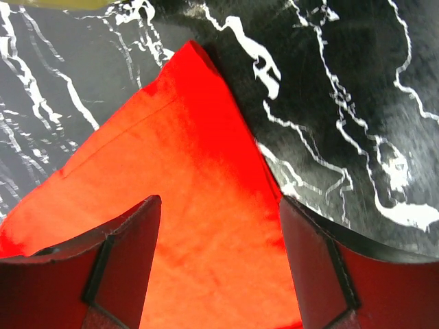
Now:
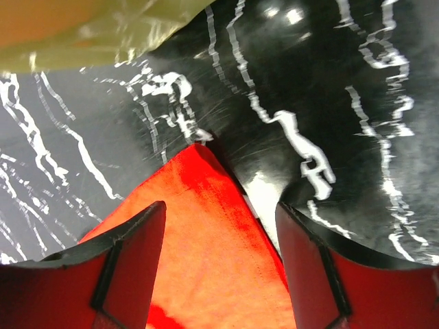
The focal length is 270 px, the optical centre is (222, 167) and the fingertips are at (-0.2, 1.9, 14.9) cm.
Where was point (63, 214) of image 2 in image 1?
[60, 161]
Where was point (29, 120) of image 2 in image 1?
[25, 70]
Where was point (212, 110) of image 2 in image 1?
[175, 27]
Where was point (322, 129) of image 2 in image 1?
[263, 27]
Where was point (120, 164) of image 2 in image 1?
[103, 98]
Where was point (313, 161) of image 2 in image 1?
[261, 61]
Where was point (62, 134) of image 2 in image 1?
[54, 78]
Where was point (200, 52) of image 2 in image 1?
out of view
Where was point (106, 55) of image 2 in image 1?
out of view
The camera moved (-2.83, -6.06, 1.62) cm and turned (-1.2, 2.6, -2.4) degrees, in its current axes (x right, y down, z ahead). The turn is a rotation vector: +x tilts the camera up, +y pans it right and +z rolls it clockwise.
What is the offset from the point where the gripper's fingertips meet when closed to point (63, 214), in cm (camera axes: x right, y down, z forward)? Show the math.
Same point in image 1: (60, 161)
Lens distortion: small
Corrected for the turn = (60, 161) rotated by (1.2, -2.6, 2.4) degrees = (43, 148)
Disparity in y = 148 − 214 = -66 px
Pixels from centre = 148 − 167 = -19 px
Depth = (focal length × move down − pixels from centre × move ahead) ÷ disparity = (270 × (-6.06) − (-19) × 1.62) ÷ (-66) = (-1636.2 − (-30.78)) ÷ (-66) = -1605.42 ÷ (-66) = 24.3 cm
Right of the camera ≈ -14.5 cm
Down from the camera ≈ 4.3 cm
Offset = (right, down, depth) − fingertips = (-14.5, 4.3, 24.3) − (-0.2, 1.9, 14.9) = (-14.3, 2.4, 9.4) cm
Is that point where the fingertips would close? no
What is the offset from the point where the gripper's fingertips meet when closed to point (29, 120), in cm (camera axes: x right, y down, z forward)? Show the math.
Same point in image 1: (25, 70)
Lens distortion: small
Corrected for the turn = (25, 70) rotated by (1.2, -2.6, 2.4) degrees = (8, 51)
Disparity in y = 51 − 120 = -69 px
Pixels from centre = 51 − 167 = -116 px
Depth = (focal length × move down − pixels from centre × move ahead) ÷ disparity = (270 × (-6.06) − (-116) × 1.62) ÷ (-69) = (-1636.2 − (-187.92)) ÷ (-69) = -1448.28 ÷ (-69) = 21.0 cm
Right of the camera ≈ -15.3 cm
Down from the camera ≈ -3.7 cm
Offset = (right, down, depth) − fingertips = (-15.3, -3.7, 21.0) − (-0.2, 1.9, 14.9) = (-15.1, -5.6, 6.1) cm
Is that point where the fingertips would close? no
